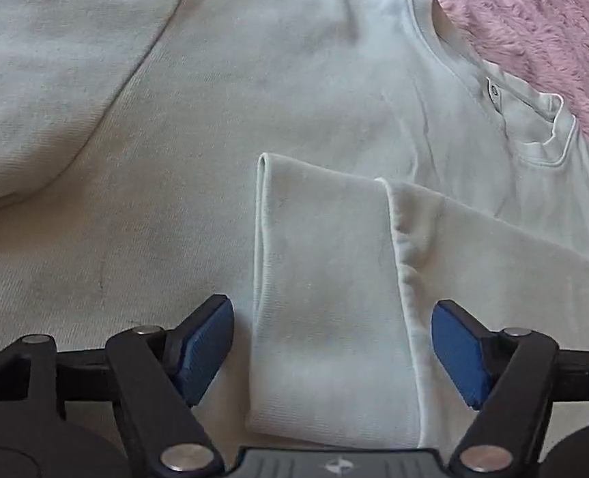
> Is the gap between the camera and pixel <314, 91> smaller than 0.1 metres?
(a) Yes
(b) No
(b) No
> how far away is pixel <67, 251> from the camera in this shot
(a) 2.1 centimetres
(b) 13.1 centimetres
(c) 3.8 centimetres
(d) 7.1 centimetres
(b) 13.1 centimetres
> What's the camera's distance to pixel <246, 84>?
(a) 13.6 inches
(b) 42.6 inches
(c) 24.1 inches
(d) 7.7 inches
(d) 7.7 inches
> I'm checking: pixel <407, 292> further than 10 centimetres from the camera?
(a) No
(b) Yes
(b) Yes
